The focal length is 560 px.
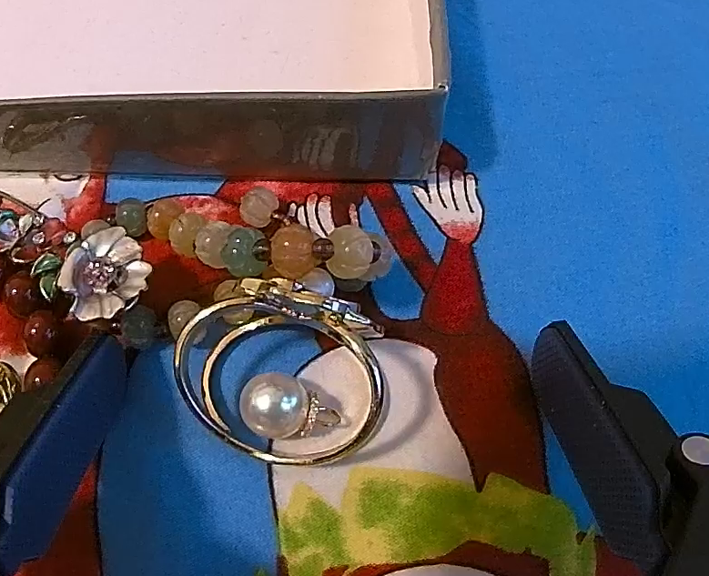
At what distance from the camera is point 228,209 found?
0.14 meters

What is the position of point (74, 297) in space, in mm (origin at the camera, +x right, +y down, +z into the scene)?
(-57, 4, 106)

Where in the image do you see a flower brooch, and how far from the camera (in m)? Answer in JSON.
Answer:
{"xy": [105, 271], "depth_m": 0.107}

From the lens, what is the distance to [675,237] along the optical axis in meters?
0.14

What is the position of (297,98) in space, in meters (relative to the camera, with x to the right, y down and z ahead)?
(-0.012, -0.039, 0.112)

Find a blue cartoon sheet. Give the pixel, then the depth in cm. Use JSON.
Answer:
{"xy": [644, 42], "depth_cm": 17.4}

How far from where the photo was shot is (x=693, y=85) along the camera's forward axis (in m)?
0.16

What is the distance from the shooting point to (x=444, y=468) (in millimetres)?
110

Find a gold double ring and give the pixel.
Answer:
(191, 362)

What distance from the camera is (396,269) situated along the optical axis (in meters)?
0.13

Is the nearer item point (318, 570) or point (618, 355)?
point (318, 570)

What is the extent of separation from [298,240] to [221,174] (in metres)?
0.05

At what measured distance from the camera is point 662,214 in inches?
5.47

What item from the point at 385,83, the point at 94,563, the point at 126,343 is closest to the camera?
the point at 94,563

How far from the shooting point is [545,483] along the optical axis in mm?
108

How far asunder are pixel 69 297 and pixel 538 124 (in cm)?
13.3

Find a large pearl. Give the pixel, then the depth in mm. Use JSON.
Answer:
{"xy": [272, 407], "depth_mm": 107}

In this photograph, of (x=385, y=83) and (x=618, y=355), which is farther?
(x=385, y=83)

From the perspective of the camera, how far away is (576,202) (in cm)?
14.1

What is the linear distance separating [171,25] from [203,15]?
0.039 feet

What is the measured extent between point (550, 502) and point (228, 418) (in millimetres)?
69
